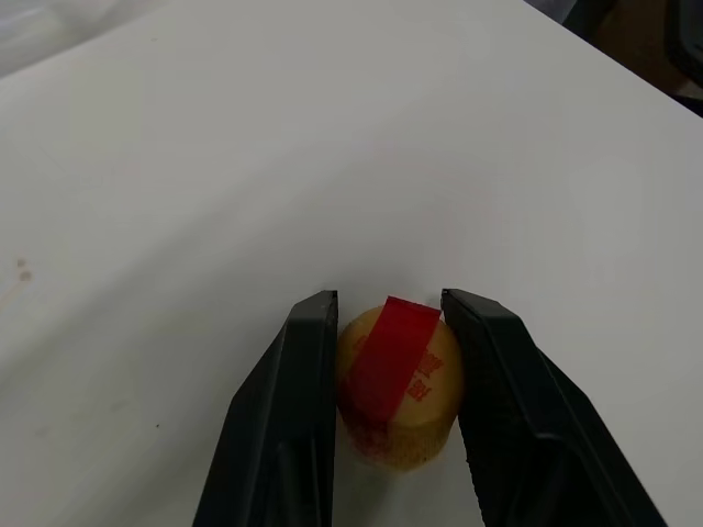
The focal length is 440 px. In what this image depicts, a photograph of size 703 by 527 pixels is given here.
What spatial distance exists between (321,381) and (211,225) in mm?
64

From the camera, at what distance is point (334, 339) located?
0.268 ft

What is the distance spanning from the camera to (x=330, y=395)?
0.072 meters

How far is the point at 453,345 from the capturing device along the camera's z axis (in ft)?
0.268

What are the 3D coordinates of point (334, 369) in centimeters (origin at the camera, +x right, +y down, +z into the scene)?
(-0.2, 1.9, 7.8)

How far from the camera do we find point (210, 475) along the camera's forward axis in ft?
0.186

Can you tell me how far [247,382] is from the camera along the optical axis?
0.222 ft

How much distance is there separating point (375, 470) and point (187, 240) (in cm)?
7.1

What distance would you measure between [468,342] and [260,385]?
39 mm

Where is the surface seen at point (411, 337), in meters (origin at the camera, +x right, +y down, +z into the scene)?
(0.012, 0.014, 0.080)

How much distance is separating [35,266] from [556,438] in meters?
0.116

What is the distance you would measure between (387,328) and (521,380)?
2.5 cm

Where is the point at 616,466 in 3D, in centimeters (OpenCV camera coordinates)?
(3.7, 2.7, 5.8)

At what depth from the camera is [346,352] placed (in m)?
0.081

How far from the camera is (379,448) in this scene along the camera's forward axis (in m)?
0.079

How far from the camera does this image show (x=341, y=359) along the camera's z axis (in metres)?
0.081

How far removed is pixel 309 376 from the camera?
6.5 cm
